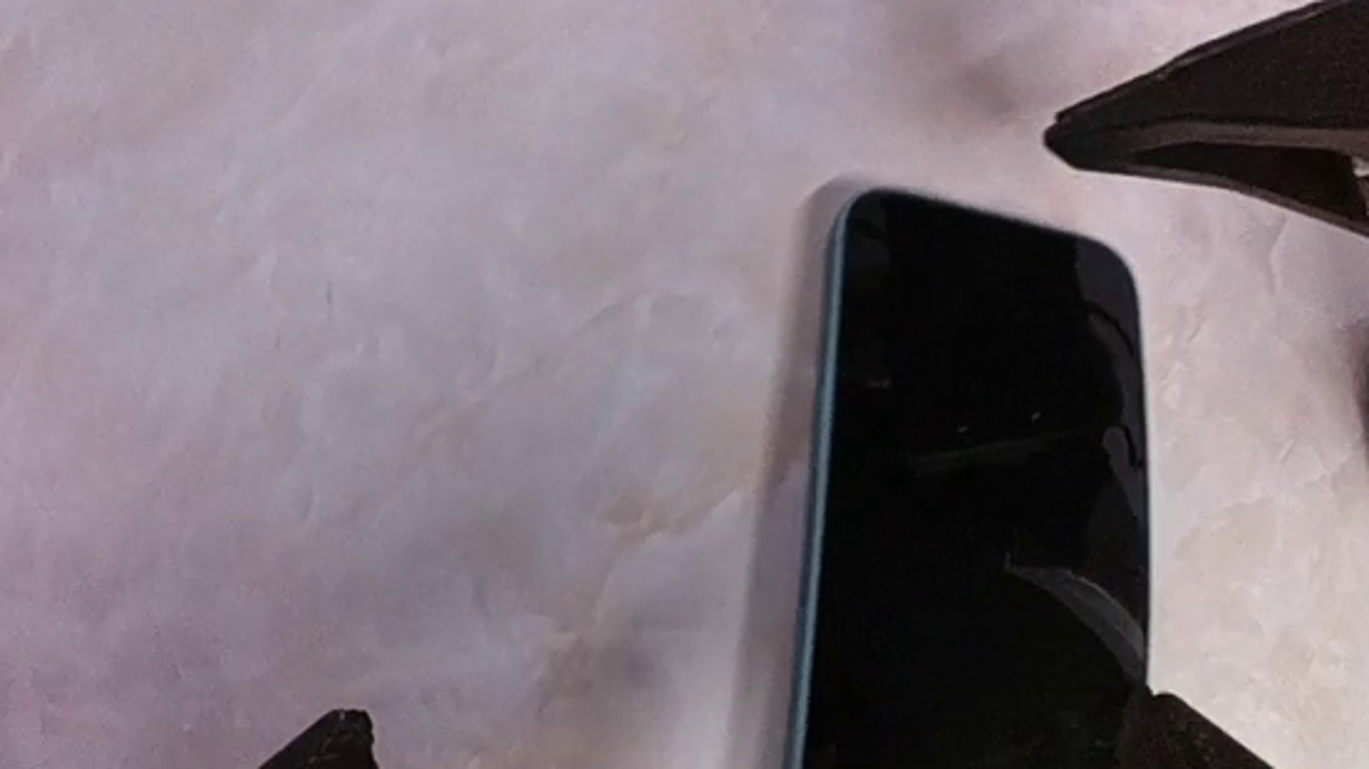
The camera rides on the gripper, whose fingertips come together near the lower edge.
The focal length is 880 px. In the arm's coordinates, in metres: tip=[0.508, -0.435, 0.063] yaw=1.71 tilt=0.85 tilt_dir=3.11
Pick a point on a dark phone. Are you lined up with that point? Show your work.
Dark phone: pixel (975, 586)
Spot straight below the gripper: (695, 732)
Error right in the picture ≈ 0.050 m
Error up in the picture ≈ 0.024 m
Picture right, in the arm's axes = (cos(yaw), sin(yaw)) = (cos(1.71), sin(1.71)) = (-0.139, 0.990)
Picture up, in the arm's axes = (-sin(yaw), cos(yaw)) = (-0.990, -0.139)
Move = error right × picture right + error up × picture up = 0.050 × (-0.139, 0.990) + 0.024 × (-0.990, -0.139) = (-0.031, 0.046) m
New position = tip + move = (0.508, -0.435) + (-0.031, 0.046) = (0.477, -0.389) m
Distance to move = √((-0.031)² + 0.046²) = 0.055 m
Lined up (within 0.02 m)? 0.055 ≥ 0.02, so no
